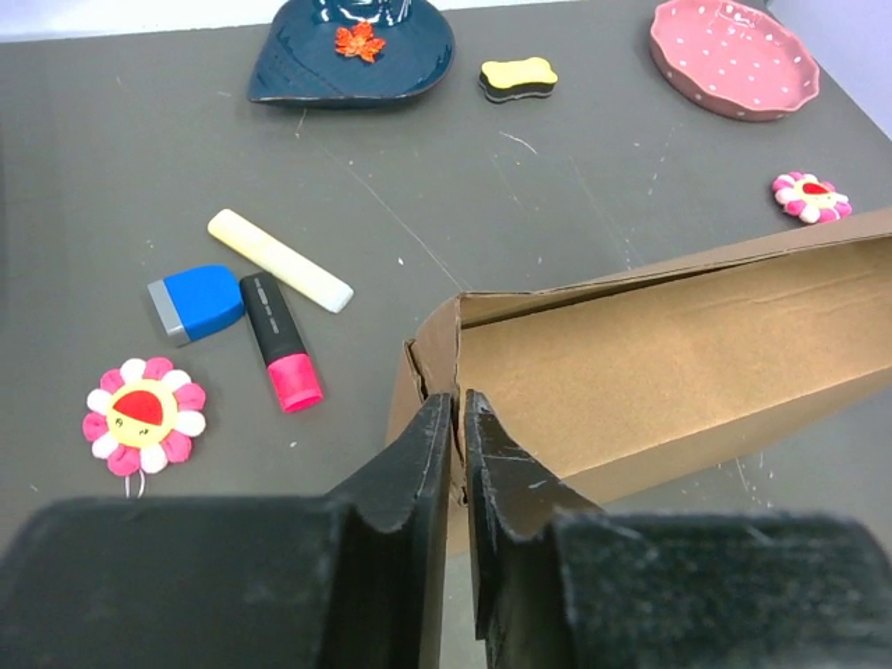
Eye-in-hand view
Pushing the flower toy rightward: does that bring it nearer the image centre? -> Yes
Drag the blue eraser horizontally toward the nearest side edge of the frame. Which of its sides is at the back, right or left? -> Right
